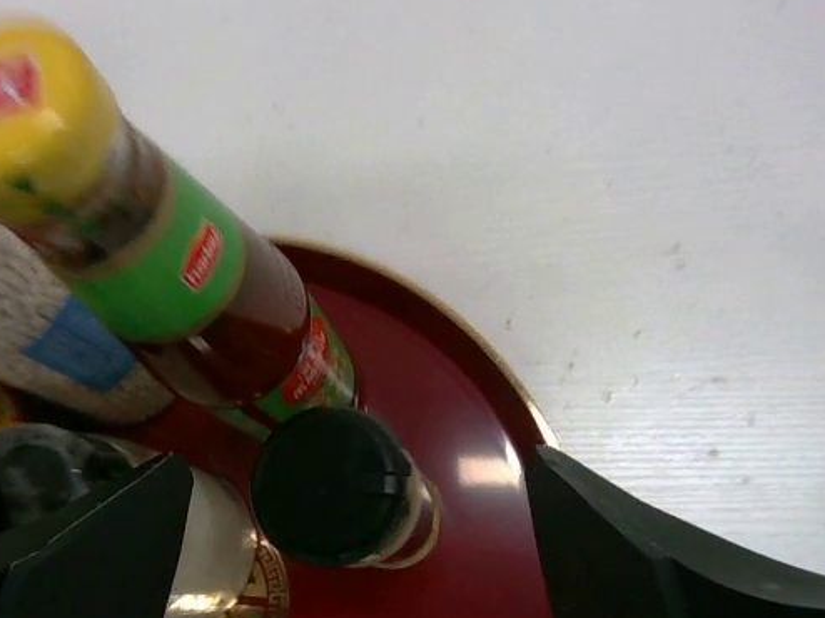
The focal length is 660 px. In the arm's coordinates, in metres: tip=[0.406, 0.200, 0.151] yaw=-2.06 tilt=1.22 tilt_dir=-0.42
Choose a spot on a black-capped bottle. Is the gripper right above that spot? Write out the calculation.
Black-capped bottle: at (338, 488)
Where the gripper would land: (366, 474)
Error right in the picture ~ -0.007 m
Error up in the picture ~ -0.004 m
Picture right, in the arm's axes = (cos(yaw), sin(yaw)) = (cos(-2.06), sin(-2.06)) = (-0.470, -0.883)
Picture up, in the arm's axes = (-sin(yaw), cos(yaw)) = (0.883, -0.470)
Move = error right * picture right + error up * picture up = -0.007 * (-0.470, -0.883) + (-0.004) * (0.883, -0.470) = (0.000, 0.008) m
Goal = tip + move = (0.406, 0.200) + (0.000, 0.008) = (0.406, 0.208) m
Length of the move = sqrt(0.000**2 + 0.008**2) = 0.008 m
Lined up (within 0.02 m)? 0.008 < 0.02, so yes
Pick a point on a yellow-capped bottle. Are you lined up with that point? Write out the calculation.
Yellow-capped bottle: at (151, 241)
Where the gripper would land: (366, 474)
Error right in the picture ~ -0.035 m
Error up in the picture ~ 0.039 m
Picture right, in the arm's axes = (cos(yaw), sin(yaw)) = (cos(-2.06), sin(-2.06)) = (-0.470, -0.883)
Picture up, in the arm's axes = (-sin(yaw), cos(yaw)) = (0.883, -0.470)
Move = error right * picture right + error up * picture up = -0.035 * (-0.470, -0.883) + 0.039 * (0.883, -0.470) = (0.051, 0.013) m
Goal = tip + move = (0.406, 0.200) + (0.051, 0.013) = (0.457, 0.213) m
Length of the move = sqrt(0.051**2 + 0.013**2) = 0.053 m
Lined up (within 0.02 m)? 0.053 >= 0.02, so no
